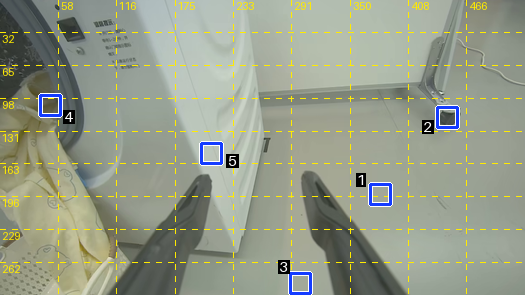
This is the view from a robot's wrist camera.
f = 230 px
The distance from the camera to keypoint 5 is 33.6 centimetres.
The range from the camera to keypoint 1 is 54.5 centimetres.
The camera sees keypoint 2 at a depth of 68.3 centimetres.
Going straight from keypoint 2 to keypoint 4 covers 95.1 centimetres.
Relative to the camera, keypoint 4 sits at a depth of 35.1 centimetres.
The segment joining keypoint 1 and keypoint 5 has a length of 42.4 centimetres.
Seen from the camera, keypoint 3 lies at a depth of 41.8 centimetres.
